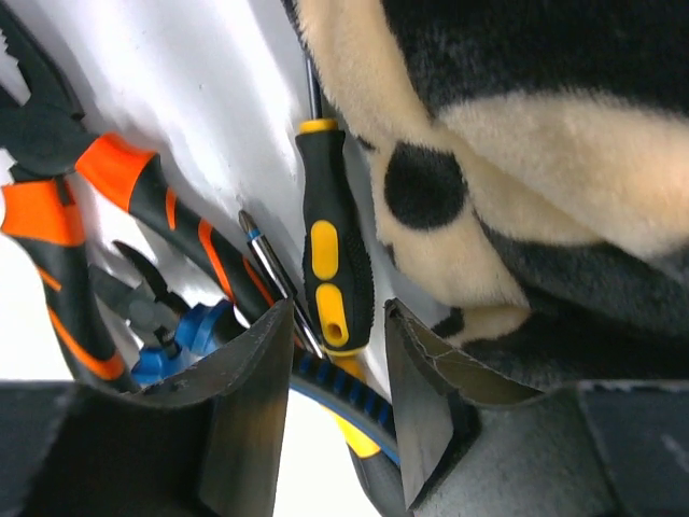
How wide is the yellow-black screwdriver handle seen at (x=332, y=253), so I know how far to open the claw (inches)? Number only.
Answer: 0.9
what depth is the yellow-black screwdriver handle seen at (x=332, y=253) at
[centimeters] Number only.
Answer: 17.3
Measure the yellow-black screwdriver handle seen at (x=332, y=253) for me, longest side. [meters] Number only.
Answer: 0.099
